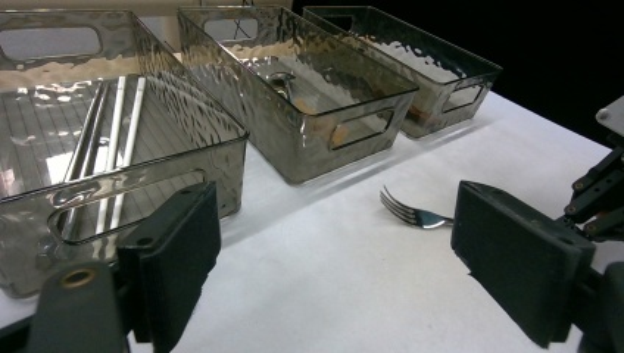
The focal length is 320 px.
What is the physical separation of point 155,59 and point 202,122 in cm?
10.8

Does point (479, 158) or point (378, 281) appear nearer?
point (378, 281)

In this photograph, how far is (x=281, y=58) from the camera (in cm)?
49.6

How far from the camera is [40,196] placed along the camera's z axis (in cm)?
15.0

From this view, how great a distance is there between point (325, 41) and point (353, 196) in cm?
22.3

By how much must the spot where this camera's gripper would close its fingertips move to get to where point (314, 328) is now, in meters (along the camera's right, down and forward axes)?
(-0.008, 0.090, 0.089)

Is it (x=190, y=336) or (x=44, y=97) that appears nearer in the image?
(x=190, y=336)

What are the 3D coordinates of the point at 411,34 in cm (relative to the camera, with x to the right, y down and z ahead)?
(16.1, -23.1, 51.6)

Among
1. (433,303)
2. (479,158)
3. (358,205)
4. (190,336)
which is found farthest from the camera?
(479,158)

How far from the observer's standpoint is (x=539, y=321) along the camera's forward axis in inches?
2.66

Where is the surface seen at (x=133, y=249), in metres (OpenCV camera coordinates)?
(-0.035, 0.014, 0.063)

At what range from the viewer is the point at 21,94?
1.056 ft

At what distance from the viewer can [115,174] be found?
16.6 centimetres

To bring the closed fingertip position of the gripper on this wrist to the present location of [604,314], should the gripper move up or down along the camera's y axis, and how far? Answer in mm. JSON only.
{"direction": "down", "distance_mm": 17}

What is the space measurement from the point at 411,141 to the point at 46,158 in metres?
0.37

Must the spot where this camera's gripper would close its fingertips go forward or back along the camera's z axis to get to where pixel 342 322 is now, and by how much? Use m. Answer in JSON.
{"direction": "forward", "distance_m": 0.095}

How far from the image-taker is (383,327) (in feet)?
0.69

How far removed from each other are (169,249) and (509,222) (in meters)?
0.08

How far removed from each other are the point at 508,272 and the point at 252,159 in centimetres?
26.4

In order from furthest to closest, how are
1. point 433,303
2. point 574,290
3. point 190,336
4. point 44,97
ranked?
point 44,97, point 433,303, point 190,336, point 574,290

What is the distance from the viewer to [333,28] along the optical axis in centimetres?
43.9

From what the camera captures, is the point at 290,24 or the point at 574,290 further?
the point at 290,24

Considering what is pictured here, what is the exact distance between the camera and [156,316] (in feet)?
0.21

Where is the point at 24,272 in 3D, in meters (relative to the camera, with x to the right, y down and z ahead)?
(-0.155, 0.052, 0.171)

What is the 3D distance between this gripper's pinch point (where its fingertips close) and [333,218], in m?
0.17

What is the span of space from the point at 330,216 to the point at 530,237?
211 mm

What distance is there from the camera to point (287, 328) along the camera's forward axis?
0.656 ft
